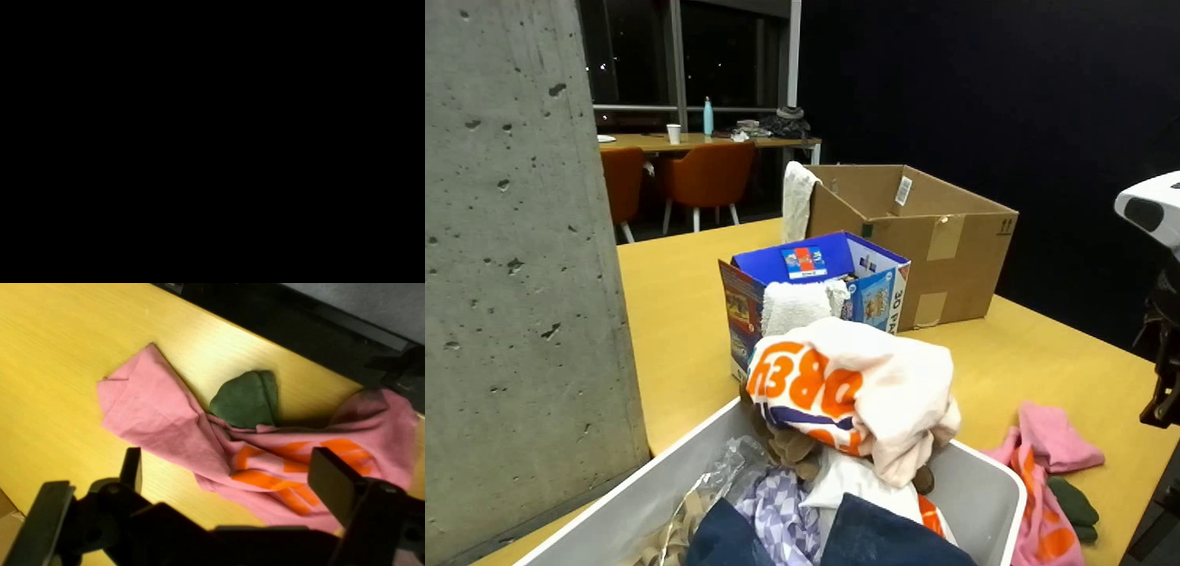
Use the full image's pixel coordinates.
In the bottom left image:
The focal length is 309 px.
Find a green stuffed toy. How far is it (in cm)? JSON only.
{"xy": [243, 401], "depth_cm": 36.1}
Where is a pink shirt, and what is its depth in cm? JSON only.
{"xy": [164, 413], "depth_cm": 40.3}
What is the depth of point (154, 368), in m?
0.390
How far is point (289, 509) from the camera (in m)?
0.313
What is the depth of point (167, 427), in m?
0.405
